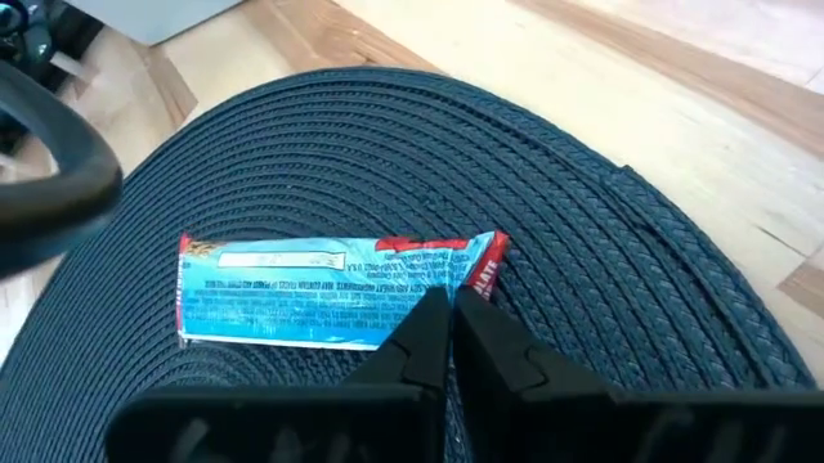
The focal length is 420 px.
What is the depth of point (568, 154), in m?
0.115
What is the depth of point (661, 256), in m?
0.097
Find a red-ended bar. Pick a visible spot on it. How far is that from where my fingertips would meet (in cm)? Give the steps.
Where the fingertips would meet: pixel (453, 308), depth ≈ 11.0 cm
Red-ended bar: pixel (296, 295), depth ≈ 12.5 cm
Forward = object depth - fingertip depth = 12.5 - 11.0 = 1.5 cm
Right of the fingertips ≈ -4.6 cm
Down from the fingertips ≈ -0.1 cm
Straight-line distance = √(forward² + right² + down²) = √(1.5² + (-4.6)² + (-0.1)²) = 4.8 cm
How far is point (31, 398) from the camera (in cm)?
21.0
